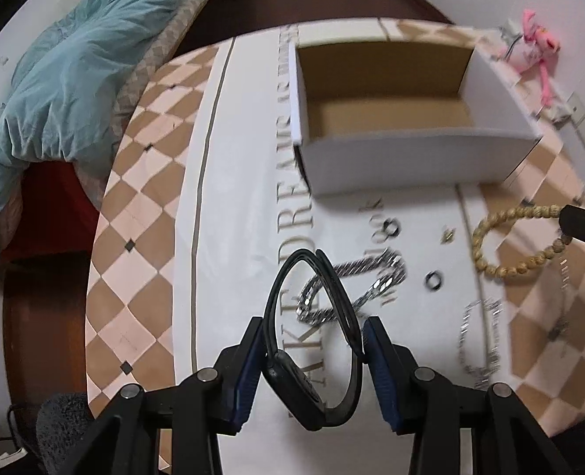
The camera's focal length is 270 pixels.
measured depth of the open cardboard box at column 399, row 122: 8.8 inches
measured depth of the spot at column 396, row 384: 2.6 inches
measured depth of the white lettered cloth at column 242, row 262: 8.2 inches
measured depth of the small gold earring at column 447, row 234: 7.2 inches
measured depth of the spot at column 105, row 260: 9.4 inches
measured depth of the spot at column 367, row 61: 8.0 inches
